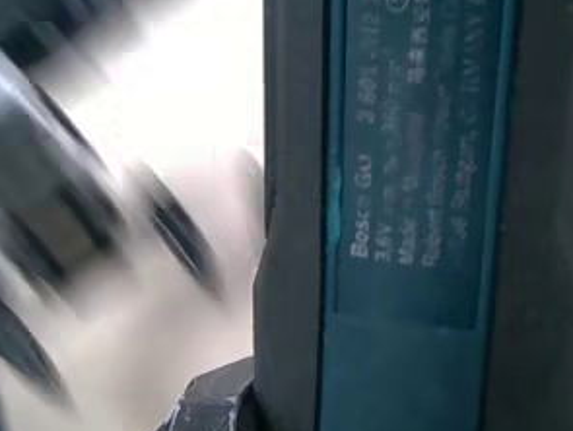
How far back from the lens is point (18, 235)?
Depth: 309 mm.

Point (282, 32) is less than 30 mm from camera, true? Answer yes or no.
No

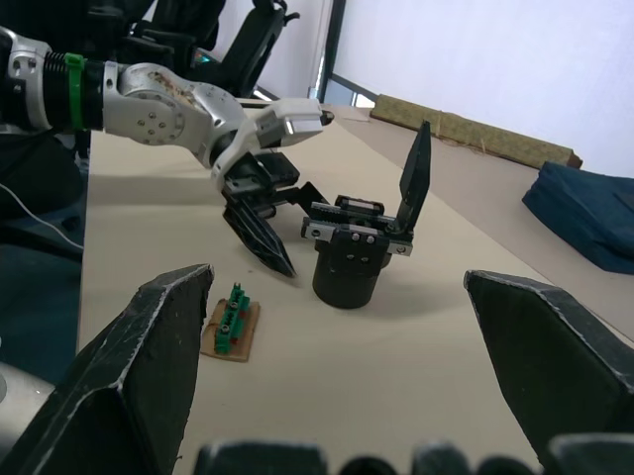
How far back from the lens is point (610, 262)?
Depth: 414 mm.

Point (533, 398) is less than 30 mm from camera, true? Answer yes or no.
No

